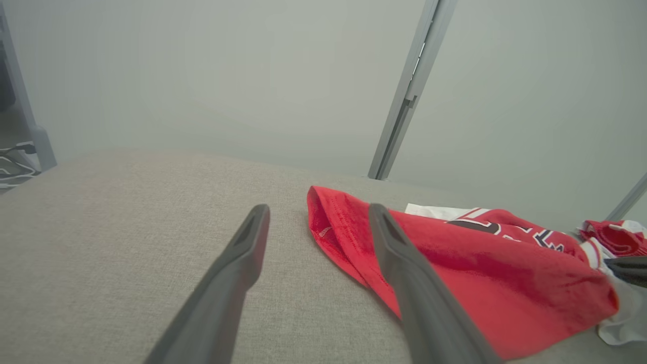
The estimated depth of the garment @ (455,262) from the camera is 233mm.
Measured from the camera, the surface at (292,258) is 243mm away.
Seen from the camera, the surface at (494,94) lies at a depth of 679mm.
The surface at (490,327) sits 201mm from the camera.
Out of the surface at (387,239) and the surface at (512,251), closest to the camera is the surface at (387,239).
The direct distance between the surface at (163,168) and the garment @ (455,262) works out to 387mm.
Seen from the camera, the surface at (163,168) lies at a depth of 357mm.
